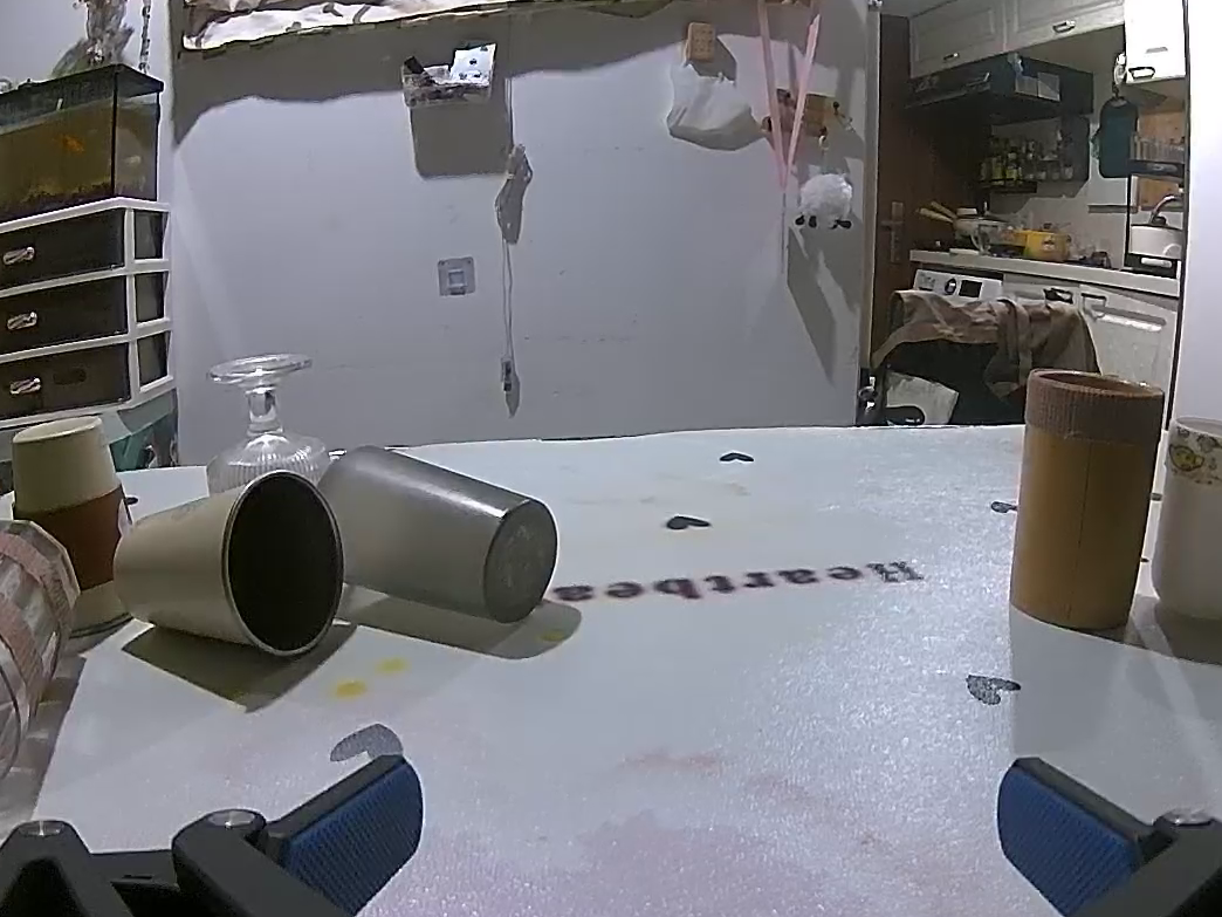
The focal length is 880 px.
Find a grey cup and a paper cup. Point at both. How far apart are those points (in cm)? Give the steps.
Grey cup: pixel (444, 541), depth ≈ 38.0 cm
Paper cup: pixel (69, 486), depth ≈ 35.0 cm
Gap across the image ≈ 20.2 cm
Depth gap = 38.0 − 35.0 = 3.0 cm
Straight-line distance = √(gap across the image² + depth gap²) = √(20.2² + 3.0²) = 20.4 cm
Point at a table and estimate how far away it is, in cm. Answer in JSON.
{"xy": [771, 703], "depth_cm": 33.9}
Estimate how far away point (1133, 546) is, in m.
0.395
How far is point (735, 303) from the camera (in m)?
1.323
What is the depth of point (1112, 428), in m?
0.367
